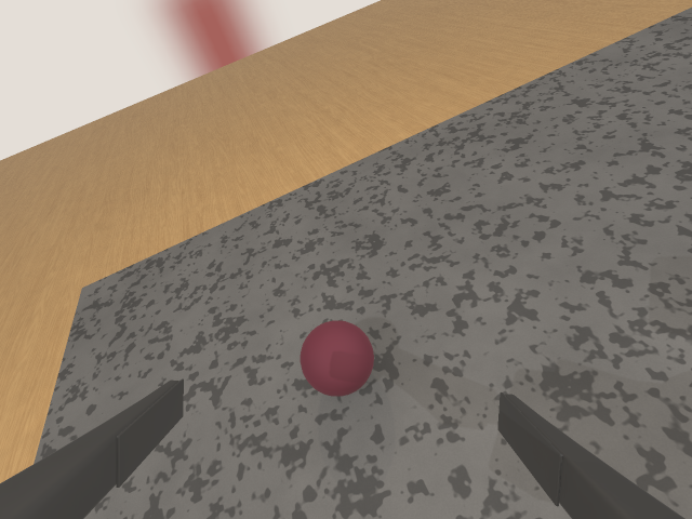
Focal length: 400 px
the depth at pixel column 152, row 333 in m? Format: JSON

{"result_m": 0.33}

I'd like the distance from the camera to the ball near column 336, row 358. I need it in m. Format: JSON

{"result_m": 0.21}

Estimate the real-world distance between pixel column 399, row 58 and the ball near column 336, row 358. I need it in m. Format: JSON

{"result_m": 2.83}

